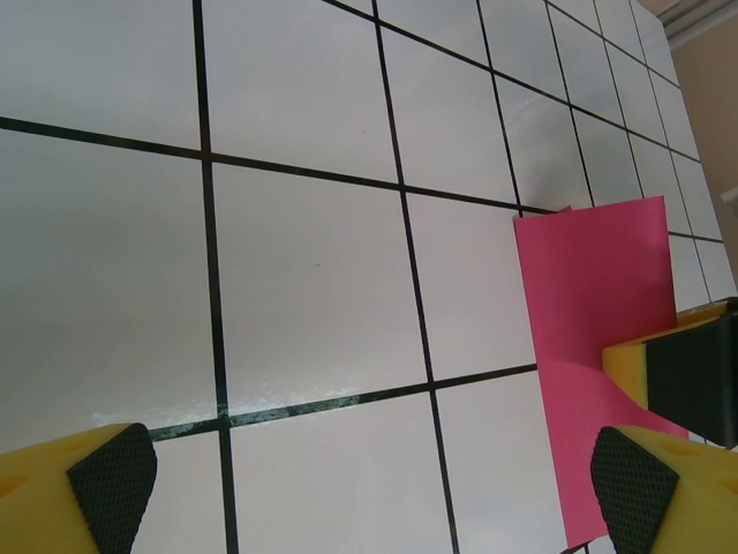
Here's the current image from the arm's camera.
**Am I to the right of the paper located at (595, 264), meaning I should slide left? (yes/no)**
No

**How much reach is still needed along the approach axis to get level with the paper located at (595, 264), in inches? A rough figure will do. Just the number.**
7

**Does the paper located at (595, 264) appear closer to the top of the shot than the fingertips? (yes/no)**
Yes

